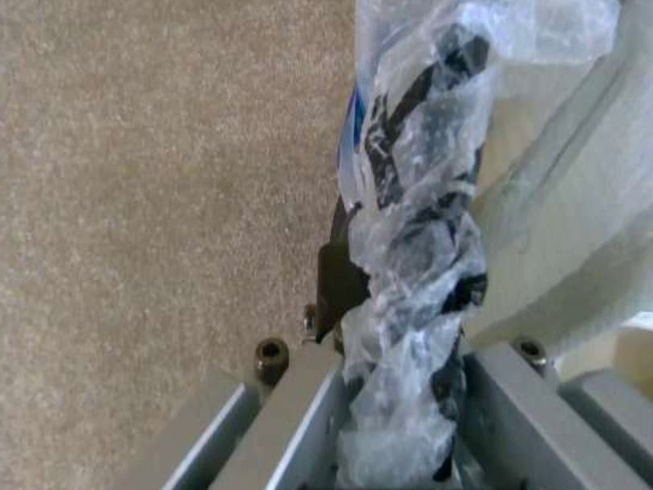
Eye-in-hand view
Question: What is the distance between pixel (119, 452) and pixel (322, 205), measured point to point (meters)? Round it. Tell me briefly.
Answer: The direct distance between pixel (119, 452) and pixel (322, 205) works out to 0.21 meters.

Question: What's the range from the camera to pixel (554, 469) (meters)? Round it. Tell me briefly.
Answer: The depth of pixel (554, 469) is 0.07 meters.

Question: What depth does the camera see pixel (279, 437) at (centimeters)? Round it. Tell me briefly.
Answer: Pixel (279, 437) lies at roughly 7 centimeters from the camera.

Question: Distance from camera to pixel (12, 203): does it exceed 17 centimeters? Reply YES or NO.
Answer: YES.

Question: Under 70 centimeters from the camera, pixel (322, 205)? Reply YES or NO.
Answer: YES.

